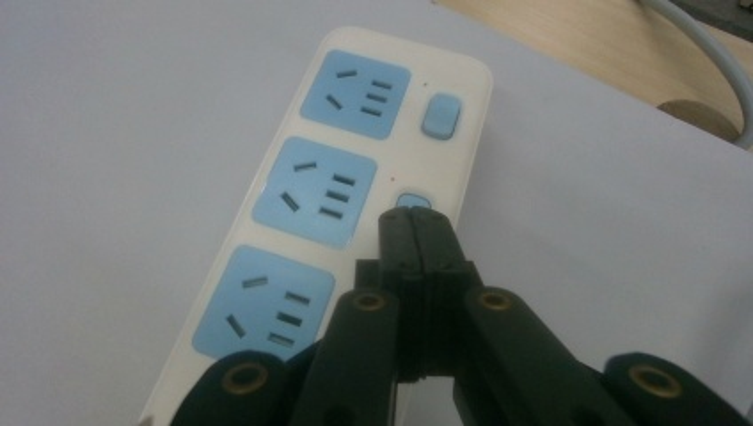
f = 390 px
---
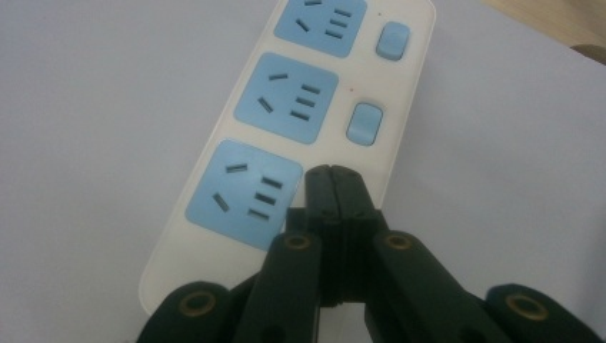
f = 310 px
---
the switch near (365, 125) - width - 1.1 cm
